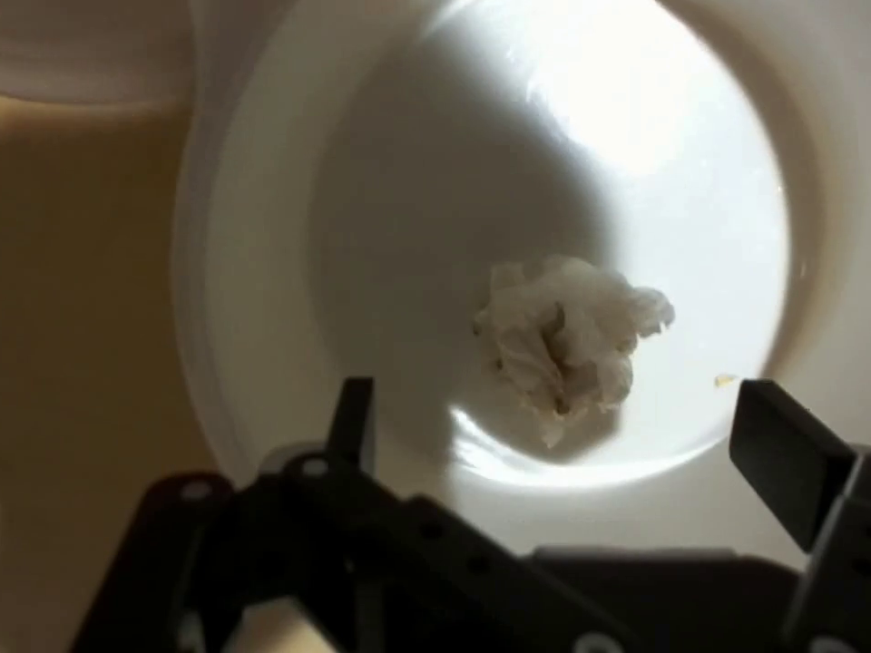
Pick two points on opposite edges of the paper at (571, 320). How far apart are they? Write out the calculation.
Real size ≈ 5.6 cm
Edge pixels: (531, 260), (624, 399)
Size in the image = √((624 - 531)² + (399 - 260)²) = 167 px
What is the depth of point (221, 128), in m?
0.136
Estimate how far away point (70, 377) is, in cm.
23.5
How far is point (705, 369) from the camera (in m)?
0.244
